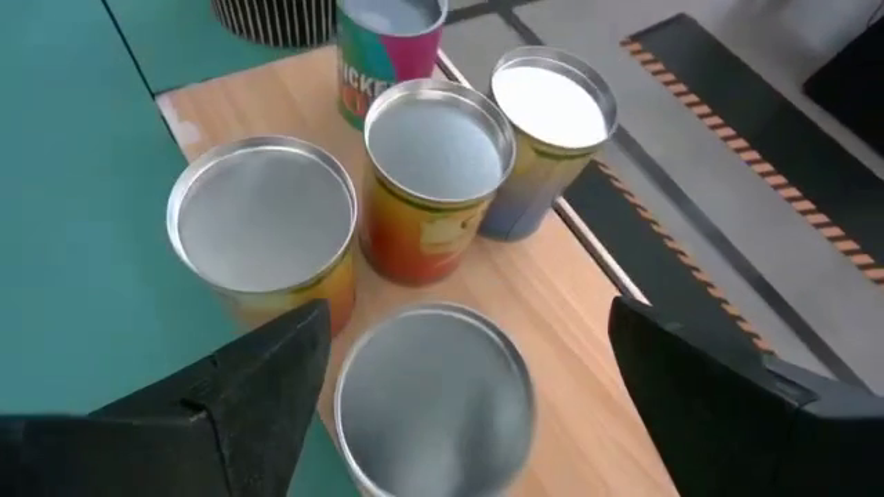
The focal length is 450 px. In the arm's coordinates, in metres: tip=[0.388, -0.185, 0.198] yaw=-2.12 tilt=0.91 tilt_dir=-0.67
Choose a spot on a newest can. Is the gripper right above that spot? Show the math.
Newest can: pixel (434, 401)
Spot straight below the gripper: (448, 375)
Gap right in the picture ~ -0.005 m
Gap up in the picture ~ -0.008 m
Picture right, in the arm's axes = (cos(yaw), sin(yaw)) = (cos(-2.12), sin(-2.12)) = (-0.522, -0.853)
Picture up, in the arm's axes = (-sin(yaw), cos(yaw)) = (0.853, -0.522)
Move = gap right * picture right + gap up * picture up = -0.005 * (-0.522, -0.853) + (-0.008) * (0.853, -0.522) = (-0.004, 0.008) m
Target = tip + move = (0.388, -0.185) + (-0.004, 0.008) = (0.384, -0.177) m
Length of the move = sqrt((-0.004)**2 + 0.008**2) = 0.009 m
Lined up (within 0.02 m)? 0.009 < 0.02, so yes
